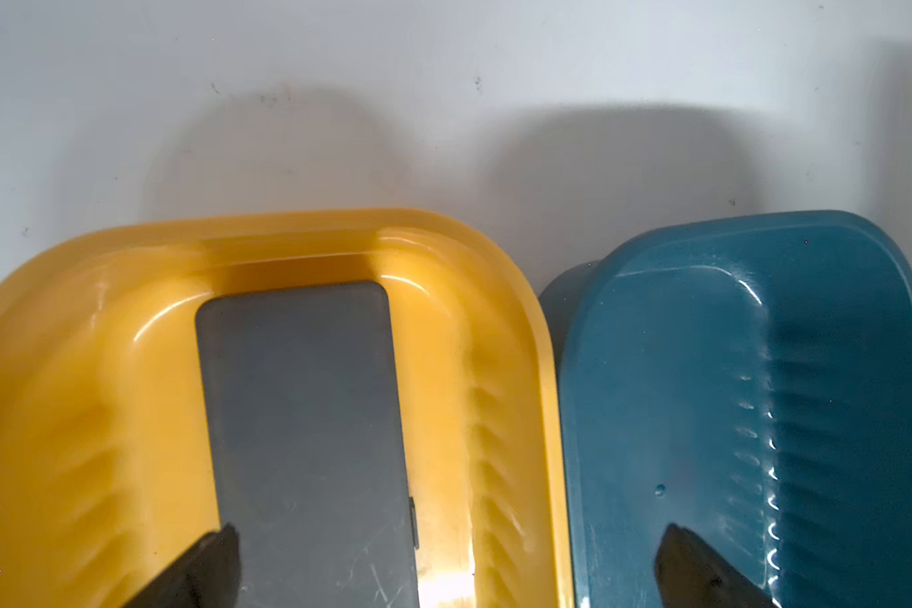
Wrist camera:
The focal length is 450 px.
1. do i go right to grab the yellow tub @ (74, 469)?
no
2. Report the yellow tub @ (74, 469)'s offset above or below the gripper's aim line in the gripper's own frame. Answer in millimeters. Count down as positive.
29
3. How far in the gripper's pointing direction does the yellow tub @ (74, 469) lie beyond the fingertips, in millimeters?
47
